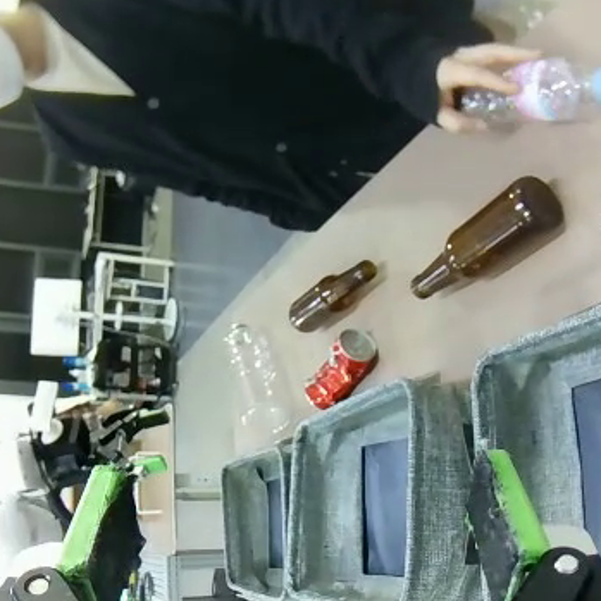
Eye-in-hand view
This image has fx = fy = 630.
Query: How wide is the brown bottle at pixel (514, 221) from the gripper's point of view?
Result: 0.048 m
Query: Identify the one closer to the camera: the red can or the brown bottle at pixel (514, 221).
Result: the brown bottle
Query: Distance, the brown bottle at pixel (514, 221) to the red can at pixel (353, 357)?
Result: 0.319 m
